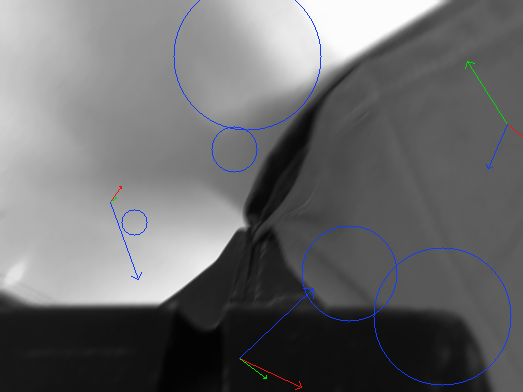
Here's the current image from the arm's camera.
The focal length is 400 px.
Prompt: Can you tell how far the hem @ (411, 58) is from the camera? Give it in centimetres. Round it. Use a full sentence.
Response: The camera is separated from the hem @ (411, 58) by 14 cm.

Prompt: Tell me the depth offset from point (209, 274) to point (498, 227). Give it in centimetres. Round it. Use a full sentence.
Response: Relative to point (209, 274), point (498, 227) is further back by 8 cm.

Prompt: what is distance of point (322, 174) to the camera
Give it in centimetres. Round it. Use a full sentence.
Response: The camera sees point (322, 174) at a depth of 16 cm.

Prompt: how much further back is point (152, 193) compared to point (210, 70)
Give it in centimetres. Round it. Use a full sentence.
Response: The distance from the camera to point (152, 193) minus the distance to point (210, 70) comes out to 4 cm.

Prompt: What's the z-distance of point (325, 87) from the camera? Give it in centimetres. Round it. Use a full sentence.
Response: The camera depth at point (325, 87) is 15 cm.

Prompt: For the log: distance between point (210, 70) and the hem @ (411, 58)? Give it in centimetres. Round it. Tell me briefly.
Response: Straight-line distance, point (210, 70) to the hem @ (411, 58): 7 cm.

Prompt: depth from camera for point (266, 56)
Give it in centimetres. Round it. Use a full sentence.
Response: From the viewpoint of this photo, point (266, 56) is 14 cm away.

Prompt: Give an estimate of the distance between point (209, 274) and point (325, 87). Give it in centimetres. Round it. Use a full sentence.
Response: The actual distance between point (209, 274) and point (325, 87) is close to 9 cm.

